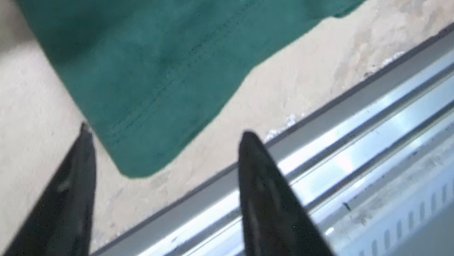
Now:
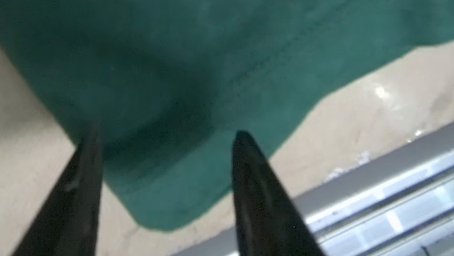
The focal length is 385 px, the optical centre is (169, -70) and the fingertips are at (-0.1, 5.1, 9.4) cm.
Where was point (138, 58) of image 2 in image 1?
[124, 37]
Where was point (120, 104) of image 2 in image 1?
[112, 68]
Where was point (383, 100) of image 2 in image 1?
[300, 69]
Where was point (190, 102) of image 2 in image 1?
[162, 66]
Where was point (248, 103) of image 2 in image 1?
[203, 66]
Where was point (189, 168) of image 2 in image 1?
[163, 118]
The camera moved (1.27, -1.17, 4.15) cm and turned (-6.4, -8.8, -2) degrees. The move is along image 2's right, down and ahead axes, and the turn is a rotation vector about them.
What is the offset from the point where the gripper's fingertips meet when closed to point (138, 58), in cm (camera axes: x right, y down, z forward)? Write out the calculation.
Same point in image 1: (124, 37)
Lens distortion: small
Corrected for the turn = (124, 37) rotated by (6.4, 8.8, 2) degrees = (181, -9)
Parallax in y = -9 - 58 = -67 px
Pixels from centre = -9 - (-70) = 61 px
Depth = (focal length · move down - pixels from centre · move ahead) / parallax = (385 · (-1.17) - 61 · 4.15) / (-67) = (-450.45 - 253.15) / (-67) = -703.6 / (-67) = 10.5 cm
Right of the camera ≈ -0.8 cm
Down from the camera ≈ 3.3 cm
From the fingertips = (right, down, depth) - fingertips = (-0.8, 3.3, 10.5) - (-0.1, 5.1, 9.4) = (-0.7, -1.8, 1.1) cm
Between the fingers? no
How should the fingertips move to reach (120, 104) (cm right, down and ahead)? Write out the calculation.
Same point in image 1: (112, 68)
Lens distortion: small
Corrected for the turn = (112, 68) rotated by (6.4, 8.8, 2) degrees = (169, 19)
Parallax in y = 19 - 104 = -85 px
Pixels from centre = 19 - (-70) = 89 px
Depth = (focal length · move down - pixels from centre · move ahead) / parallax = (385 · (-1.17) - 89 · 4.15) / (-85) = (-450.45 - 369.35) / (-85) = -819.8 / (-85) = 9.6 cm
Right of the camera ≈ -1.2 cm
Down from the camera ≈ 4.1 cm
From the fingertips = (right, down, depth) - fingertips = (-1.2, 4.1, 9.6) - (-0.1, 5.1, 9.4) = (-1.1, -1.0, 0.2) cm
Between the fingers? maybe
